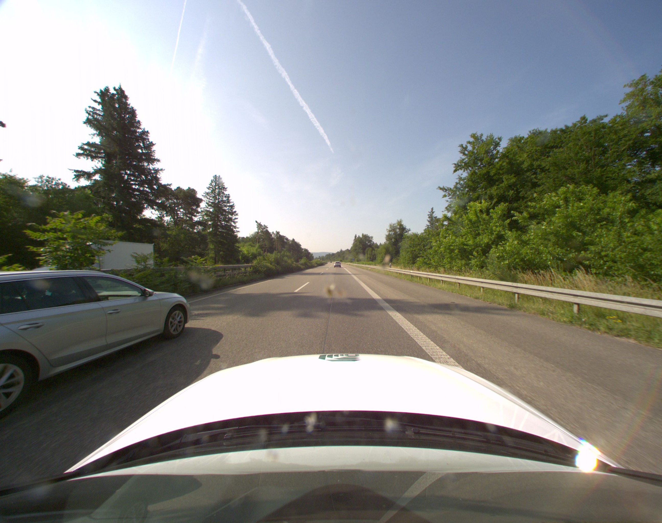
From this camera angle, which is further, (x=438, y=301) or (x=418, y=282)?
(x=418, y=282)

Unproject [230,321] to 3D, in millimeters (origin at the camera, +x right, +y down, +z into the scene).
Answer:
(-2747, 1590, 6482)

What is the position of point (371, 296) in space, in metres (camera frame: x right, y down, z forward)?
(1.51, 1.52, 10.49)

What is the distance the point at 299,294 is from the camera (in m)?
11.4

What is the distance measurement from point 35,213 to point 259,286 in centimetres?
2949

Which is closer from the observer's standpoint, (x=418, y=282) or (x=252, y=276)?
(x=418, y=282)

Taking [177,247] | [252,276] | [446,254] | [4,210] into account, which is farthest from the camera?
[177,247]

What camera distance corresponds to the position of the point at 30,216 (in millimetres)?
25366

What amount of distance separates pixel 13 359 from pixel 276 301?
22.6 feet

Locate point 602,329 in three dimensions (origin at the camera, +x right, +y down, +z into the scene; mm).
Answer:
(5523, 1409, 5123)

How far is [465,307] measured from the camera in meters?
7.70

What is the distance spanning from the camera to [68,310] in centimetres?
320

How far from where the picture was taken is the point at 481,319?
20.3 feet

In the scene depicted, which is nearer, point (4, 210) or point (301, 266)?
point (4, 210)

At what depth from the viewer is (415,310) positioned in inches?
292

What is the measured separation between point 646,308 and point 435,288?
27.5 ft

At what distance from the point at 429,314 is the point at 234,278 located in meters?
13.8

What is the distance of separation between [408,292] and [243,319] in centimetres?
762

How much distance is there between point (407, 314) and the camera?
23.0ft

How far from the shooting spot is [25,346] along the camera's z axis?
2.66 m

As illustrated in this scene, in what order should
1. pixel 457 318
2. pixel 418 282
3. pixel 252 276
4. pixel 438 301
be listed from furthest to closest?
pixel 252 276 > pixel 418 282 > pixel 438 301 > pixel 457 318

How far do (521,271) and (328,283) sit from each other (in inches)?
418

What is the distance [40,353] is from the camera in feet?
9.12
